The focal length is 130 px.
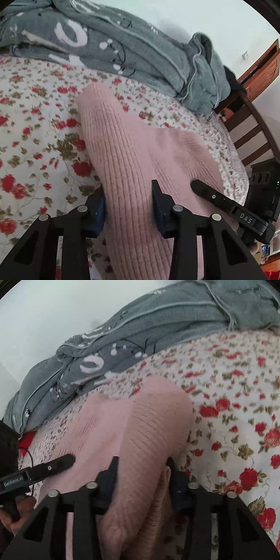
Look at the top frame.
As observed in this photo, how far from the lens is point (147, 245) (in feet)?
0.25

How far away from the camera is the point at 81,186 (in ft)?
0.44

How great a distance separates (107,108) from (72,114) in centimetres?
8.3

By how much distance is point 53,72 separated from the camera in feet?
0.72

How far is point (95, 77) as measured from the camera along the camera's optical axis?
291mm

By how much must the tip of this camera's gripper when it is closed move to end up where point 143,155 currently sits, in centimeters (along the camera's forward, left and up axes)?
(0.9, -1.4, 2.9)

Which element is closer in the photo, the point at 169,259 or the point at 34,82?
the point at 169,259

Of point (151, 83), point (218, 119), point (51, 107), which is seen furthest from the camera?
point (218, 119)

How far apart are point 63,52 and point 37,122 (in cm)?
22.0

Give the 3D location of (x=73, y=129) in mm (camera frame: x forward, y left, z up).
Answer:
(175, 97, 17)

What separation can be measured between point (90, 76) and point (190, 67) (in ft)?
1.30

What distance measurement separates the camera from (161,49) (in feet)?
1.14

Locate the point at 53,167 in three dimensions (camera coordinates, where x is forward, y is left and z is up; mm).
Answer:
(125, 99, -30)

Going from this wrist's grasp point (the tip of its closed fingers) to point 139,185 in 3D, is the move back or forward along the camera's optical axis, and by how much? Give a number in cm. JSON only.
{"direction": "back", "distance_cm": 2.4}

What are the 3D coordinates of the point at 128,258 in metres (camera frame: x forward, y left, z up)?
(0.069, 0.006, -0.088)

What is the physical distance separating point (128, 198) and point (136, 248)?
4.1 cm

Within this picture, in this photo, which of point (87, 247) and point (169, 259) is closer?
point (169, 259)

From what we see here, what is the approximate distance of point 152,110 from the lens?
1.100 feet

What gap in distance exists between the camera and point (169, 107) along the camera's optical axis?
435 mm

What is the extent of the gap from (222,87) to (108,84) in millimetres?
539

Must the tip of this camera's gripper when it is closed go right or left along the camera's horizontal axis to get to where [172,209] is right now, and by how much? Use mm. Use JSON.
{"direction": "right", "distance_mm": 33}

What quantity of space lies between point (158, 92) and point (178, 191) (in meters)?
0.38

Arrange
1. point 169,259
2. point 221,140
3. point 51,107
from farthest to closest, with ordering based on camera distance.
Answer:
point 221,140, point 51,107, point 169,259

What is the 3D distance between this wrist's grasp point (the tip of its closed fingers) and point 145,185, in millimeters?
27

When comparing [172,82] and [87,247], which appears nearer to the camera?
[87,247]

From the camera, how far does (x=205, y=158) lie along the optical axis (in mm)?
198

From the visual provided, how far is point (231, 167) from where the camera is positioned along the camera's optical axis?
18.76 inches
